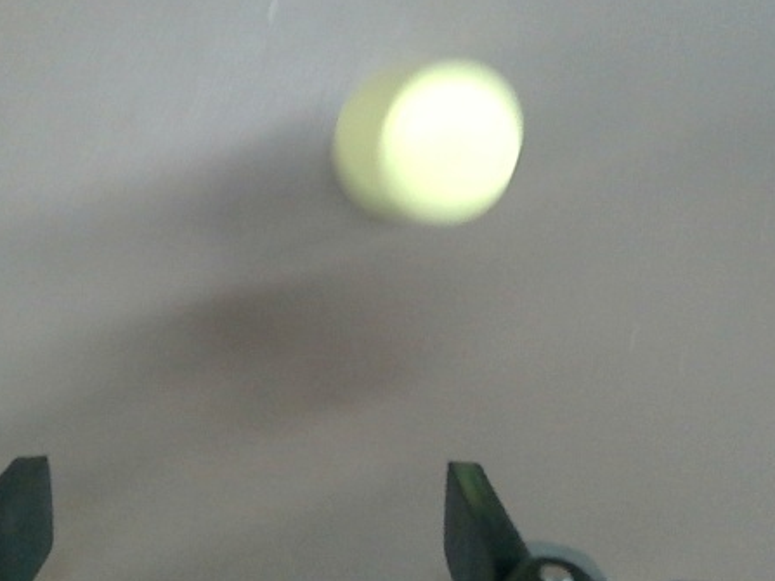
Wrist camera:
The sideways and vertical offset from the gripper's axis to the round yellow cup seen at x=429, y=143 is 6 centimetres right and 8 centimetres up.
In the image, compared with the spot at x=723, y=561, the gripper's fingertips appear higher.
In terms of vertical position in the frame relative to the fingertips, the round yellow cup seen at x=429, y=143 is further up.
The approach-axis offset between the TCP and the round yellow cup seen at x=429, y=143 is 10 centimetres.
